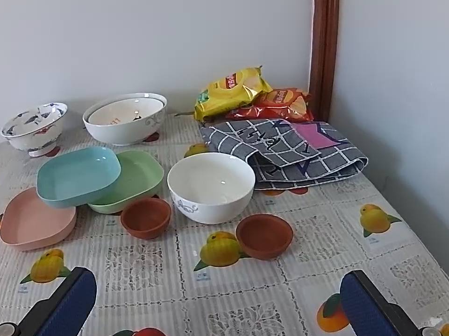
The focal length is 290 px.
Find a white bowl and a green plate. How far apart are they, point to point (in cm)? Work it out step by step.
White bowl: pixel (211, 187), depth ≈ 44.4 cm
Green plate: pixel (141, 177), depth ≈ 50.2 cm
Difference in the image plane ≈ 12.8 cm
Depth difference = 50.2 − 44.4 = 5.8 cm
Total distance = √(difference in the image plane² + depth difference²) = √(12.8² + 5.8²) = 14.1 cm
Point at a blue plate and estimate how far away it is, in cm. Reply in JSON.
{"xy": [76, 177], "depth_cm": 45.2}
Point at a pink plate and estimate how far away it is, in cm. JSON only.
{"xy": [30, 225], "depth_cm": 40.0}
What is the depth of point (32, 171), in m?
0.54
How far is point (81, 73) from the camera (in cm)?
64.3
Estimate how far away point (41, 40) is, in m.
0.56
